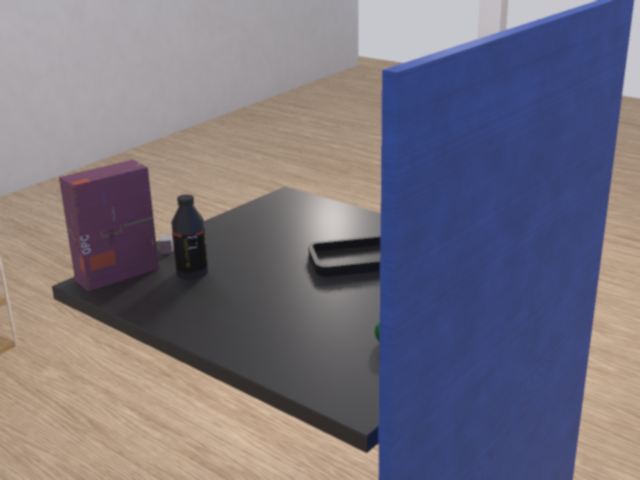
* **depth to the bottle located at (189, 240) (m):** 1.52
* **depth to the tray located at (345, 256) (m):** 1.63
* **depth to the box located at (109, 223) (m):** 1.51
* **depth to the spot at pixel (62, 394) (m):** 2.62
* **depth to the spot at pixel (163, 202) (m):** 4.07
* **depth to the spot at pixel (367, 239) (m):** 1.66
